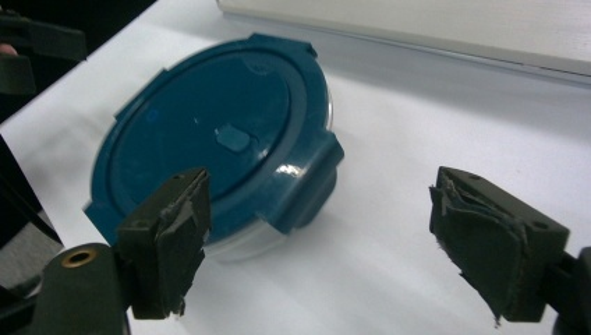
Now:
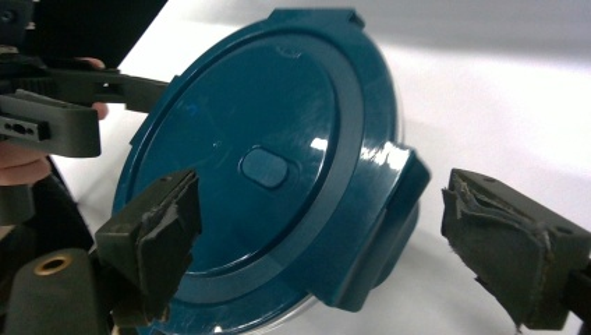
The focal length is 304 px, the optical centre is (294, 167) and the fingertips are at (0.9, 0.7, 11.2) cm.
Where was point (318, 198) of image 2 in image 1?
[268, 161]
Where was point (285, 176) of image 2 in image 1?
[247, 146]
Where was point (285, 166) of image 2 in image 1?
[248, 139]
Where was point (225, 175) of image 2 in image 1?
[202, 142]
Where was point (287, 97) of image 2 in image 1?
[254, 96]
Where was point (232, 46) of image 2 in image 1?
[215, 54]
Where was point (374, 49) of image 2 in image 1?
[321, 74]
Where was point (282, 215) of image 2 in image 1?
[242, 170]
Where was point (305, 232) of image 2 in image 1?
[257, 179]
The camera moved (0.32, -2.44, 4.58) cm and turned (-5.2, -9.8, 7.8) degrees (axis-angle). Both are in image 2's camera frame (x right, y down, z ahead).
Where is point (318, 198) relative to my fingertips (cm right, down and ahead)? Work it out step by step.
Match in image 1: (268, 161)
Lens distortion: small
Without the rotation = (268, 161) rotated by (5.2, 9.8, -7.8) degrees = (318, 133)
Parallax in y = 133 - 198 = -65 px
Pixels from centre = 133 - 167 = -34 px
Depth = (focal length * move down - pixels from centre * move ahead) / parallax = (304 * (-2.44) - (-34) * 4.58) / (-65) = (-741.76 - (-155.72)) / (-65) = -586.04 / (-65) = 9.0 cm
Right of the camera = (x - centre x) * depth / focal length = (318 - 294) * 9.0 / 304 = 0.7 cm
Down from the camera = (y - centre y) * depth / focal length = (198 - 167) * 9.0 / 304 = 0.9 cm
From the fingertips = (right, down, depth) - fingertips = (0.7, 0.9, 9.0) - (0.9, 0.7, 11.2) = (-0.2, 0.2, -2.2) cm
Would closing now pinch that exact spot? yes
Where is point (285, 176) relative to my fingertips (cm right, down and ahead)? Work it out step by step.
Match in image 1: (247, 146)
Lens distortion: small
Without the rotation = (247, 146) rotated by (5.2, 9.8, -7.8) degrees = (295, 122)
Parallax in y = 122 - 176 = -54 px
Pixels from centre = 122 - 167 = -45 px
Depth = (focal length * move down - pixels from centre * move ahead) / parallax = (304 * (-2.44) - (-45) * 4.58) / (-54) = (-741.76 - (-206.1)) / (-54) = -535.66 / (-54) = 9.9 cm
Right of the camera = (x - centre x) * depth / focal length = (285 - 294) * 9.9 / 304 = -0.3 cm
Down from the camera = (y - centre y) * depth / focal length = (176 - 167) * 9.9 / 304 = 0.3 cm
From the fingertips = (right, down, depth) - fingertips = (-0.3, 0.3, 9.9) - (0.9, 0.7, 11.2) = (-1.2, -0.4, -1.3) cm
Would closing now pinch that exact spot? yes
